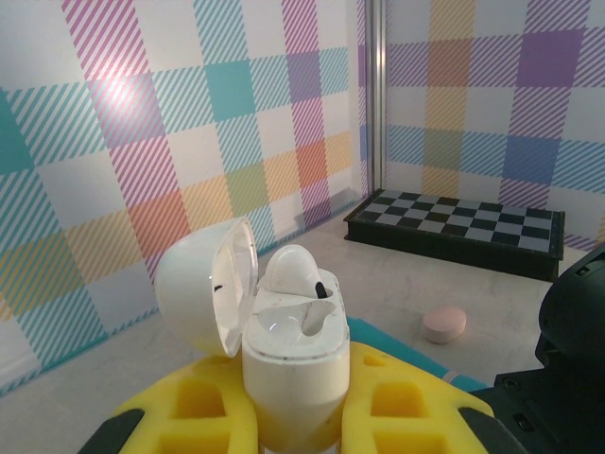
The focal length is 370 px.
Judge whether the open charging case seen at (288,355) lies more than 1 in away from the camera.

yes

When you look at this photo, can you tell me which of the two, the point at (460,211) or the point at (353,160), is positioned farther away from the camera that took it?

point at (353,160)

How far would I have to move to get from the point at (178,102) to the open charging case seen at (288,355) in a straight line (inches)? Digits only.

22.4

